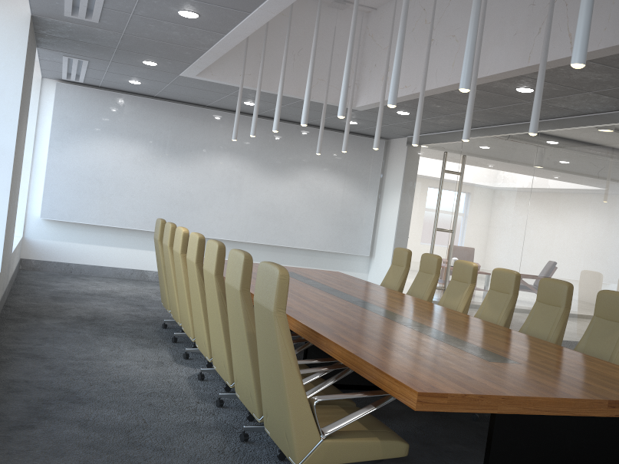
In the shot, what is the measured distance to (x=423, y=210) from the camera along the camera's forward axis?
505 inches

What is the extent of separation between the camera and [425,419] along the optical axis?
20.4 ft

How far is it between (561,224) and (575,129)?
129cm

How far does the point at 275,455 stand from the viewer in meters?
4.79

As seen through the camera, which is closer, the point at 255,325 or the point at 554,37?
the point at 255,325

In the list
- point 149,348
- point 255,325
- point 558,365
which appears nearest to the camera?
point 255,325

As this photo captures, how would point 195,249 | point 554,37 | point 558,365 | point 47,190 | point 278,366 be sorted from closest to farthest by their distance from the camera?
point 278,366, point 558,365, point 195,249, point 554,37, point 47,190

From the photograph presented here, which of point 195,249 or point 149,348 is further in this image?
point 149,348

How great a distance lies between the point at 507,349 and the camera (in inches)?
207

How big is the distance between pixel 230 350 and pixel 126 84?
7704 millimetres

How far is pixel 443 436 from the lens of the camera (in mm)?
5790

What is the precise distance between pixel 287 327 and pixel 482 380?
1.19 metres

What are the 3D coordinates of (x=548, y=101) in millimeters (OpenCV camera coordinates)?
(2988, -1629, 8568)

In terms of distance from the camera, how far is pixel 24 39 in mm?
7504

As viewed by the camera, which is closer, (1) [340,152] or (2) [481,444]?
(2) [481,444]

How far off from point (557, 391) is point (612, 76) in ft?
13.7

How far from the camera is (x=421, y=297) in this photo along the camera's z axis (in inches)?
350

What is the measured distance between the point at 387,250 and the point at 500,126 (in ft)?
13.3

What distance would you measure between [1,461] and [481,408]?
285cm

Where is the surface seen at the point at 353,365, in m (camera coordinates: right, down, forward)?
(0.28, 0.83, 4.25)

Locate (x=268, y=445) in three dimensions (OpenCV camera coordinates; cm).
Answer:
(-30, 157, 497)

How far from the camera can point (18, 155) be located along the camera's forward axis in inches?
323

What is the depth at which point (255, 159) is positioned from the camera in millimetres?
13467
